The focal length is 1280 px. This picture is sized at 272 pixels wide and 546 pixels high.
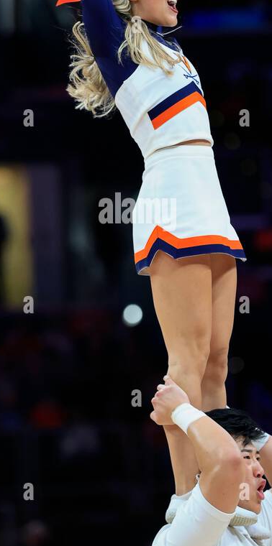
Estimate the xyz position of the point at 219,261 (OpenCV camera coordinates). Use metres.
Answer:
(0.26, -0.04, 4.01)

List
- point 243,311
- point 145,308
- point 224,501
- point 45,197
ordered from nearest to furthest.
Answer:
point 224,501
point 243,311
point 145,308
point 45,197

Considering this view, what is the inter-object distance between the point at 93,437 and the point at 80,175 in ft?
11.5

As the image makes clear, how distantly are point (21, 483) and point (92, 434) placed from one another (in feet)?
1.98

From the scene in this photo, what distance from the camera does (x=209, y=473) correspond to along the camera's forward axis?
347 cm

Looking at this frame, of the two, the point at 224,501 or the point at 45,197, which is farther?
the point at 45,197

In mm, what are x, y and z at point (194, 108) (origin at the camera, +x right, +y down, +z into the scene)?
(183, -513, 3988)

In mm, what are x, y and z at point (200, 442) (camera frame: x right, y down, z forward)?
(175, 461, 3483)

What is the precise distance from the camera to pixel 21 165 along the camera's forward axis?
1204 centimetres

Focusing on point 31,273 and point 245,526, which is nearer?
point 245,526

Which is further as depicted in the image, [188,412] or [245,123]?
[245,123]

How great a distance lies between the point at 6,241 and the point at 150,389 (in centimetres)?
247

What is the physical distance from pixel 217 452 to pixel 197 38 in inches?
284

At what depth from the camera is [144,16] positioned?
409cm

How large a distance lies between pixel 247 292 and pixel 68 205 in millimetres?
3067

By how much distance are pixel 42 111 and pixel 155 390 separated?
2.79 meters

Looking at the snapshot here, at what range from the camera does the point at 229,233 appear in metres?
3.97

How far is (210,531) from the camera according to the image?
3.53 meters

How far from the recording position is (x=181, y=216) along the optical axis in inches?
153

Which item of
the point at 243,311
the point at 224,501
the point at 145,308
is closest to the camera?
the point at 224,501

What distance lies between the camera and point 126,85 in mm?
3979

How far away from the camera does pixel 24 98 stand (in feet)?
35.1

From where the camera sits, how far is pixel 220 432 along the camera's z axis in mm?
3506
